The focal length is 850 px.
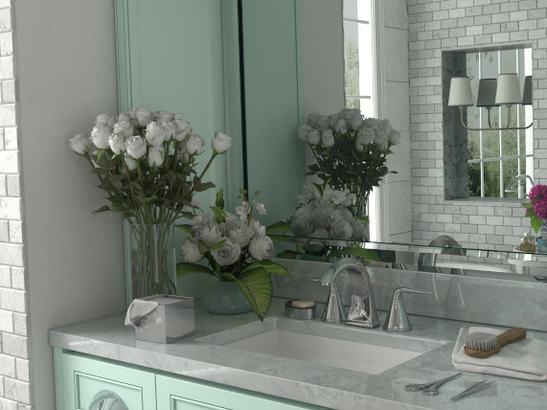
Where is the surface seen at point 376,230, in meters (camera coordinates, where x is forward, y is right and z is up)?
(2.61, 0.32, -0.08)

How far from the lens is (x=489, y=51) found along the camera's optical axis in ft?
7.60

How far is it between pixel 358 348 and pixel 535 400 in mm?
753

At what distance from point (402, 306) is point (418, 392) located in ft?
1.88

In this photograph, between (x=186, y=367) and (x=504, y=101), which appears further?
(x=504, y=101)

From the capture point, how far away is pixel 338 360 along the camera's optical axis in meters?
2.45

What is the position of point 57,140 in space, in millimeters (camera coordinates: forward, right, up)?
(2532, -635, 191)

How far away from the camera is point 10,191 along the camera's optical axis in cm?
247

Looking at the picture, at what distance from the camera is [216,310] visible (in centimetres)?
264

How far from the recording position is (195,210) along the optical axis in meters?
2.89

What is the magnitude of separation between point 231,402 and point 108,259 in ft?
2.64

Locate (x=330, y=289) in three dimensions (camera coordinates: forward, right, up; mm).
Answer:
(2505, 170, -250)

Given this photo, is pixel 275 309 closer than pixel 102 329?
No

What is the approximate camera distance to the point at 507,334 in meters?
2.05

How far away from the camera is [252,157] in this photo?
9.59 feet

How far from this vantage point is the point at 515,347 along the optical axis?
201 cm

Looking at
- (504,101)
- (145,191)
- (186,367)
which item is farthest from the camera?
(145,191)

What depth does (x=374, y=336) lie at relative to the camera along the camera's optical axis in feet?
7.76

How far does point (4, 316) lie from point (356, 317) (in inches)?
40.8

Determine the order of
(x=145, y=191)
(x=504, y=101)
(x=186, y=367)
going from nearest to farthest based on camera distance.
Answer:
(x=186, y=367) → (x=504, y=101) → (x=145, y=191)

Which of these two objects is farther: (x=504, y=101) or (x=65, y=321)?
(x=65, y=321)

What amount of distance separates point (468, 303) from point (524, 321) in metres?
0.17

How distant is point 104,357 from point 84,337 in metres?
0.08
